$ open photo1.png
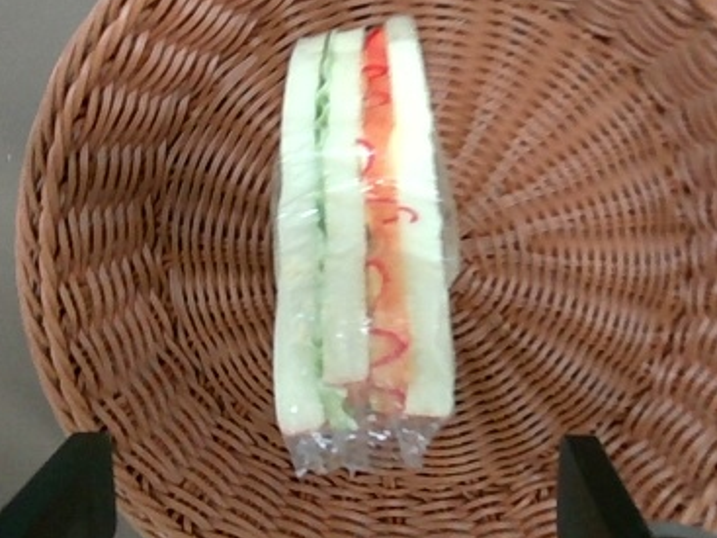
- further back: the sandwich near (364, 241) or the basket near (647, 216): The basket.
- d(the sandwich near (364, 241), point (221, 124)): 11.0 centimetres.
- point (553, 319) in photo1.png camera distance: 30.8 centimetres.
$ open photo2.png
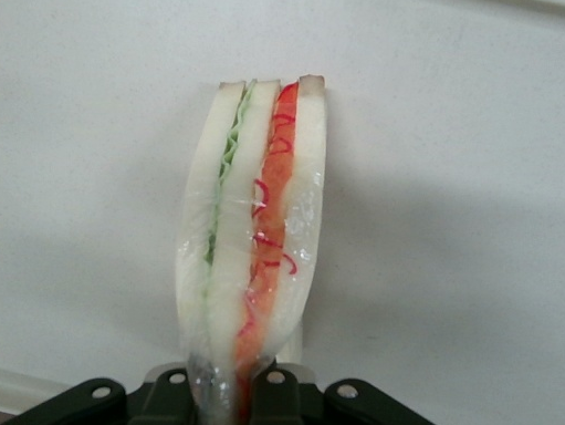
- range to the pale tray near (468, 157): 20.2 centimetres.
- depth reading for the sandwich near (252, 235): 13.9 centimetres.
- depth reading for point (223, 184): 15.0 centimetres.
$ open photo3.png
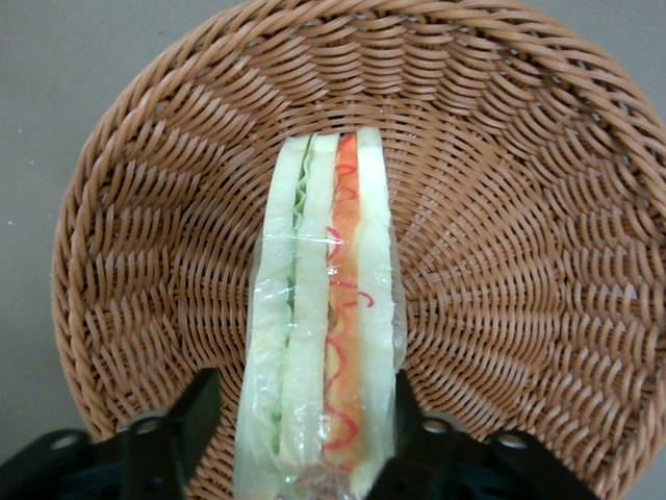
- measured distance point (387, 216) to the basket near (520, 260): 9.5 centimetres.
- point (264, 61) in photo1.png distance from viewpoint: 29.9 centimetres.
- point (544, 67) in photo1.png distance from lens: 28.7 centimetres.
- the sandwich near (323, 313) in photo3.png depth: 13.8 centimetres.
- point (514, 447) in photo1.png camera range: 32.5 centimetres.
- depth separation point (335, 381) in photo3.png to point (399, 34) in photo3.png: 4.1 centimetres.
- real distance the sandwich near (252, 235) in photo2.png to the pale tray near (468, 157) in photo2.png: 12.0 centimetres.
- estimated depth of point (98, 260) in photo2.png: 22.6 centimetres.
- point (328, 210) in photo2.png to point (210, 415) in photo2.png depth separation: 9.6 centimetres.
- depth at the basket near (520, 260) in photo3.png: 21.2 centimetres.
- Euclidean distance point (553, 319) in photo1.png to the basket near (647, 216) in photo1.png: 5.6 centimetres.
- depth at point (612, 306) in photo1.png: 30.5 centimetres.
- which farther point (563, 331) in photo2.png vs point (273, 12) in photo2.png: Point (563, 331) in photo2.png.
